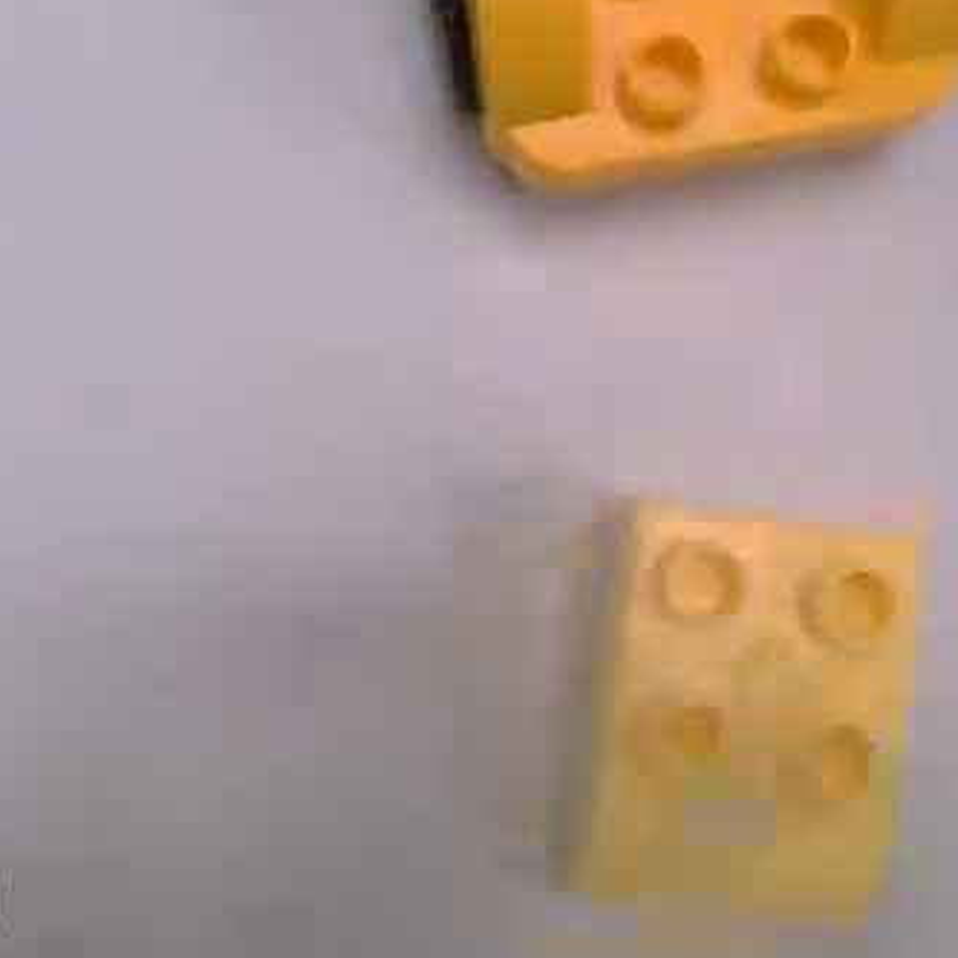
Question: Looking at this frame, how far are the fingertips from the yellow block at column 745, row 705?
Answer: 3.3cm

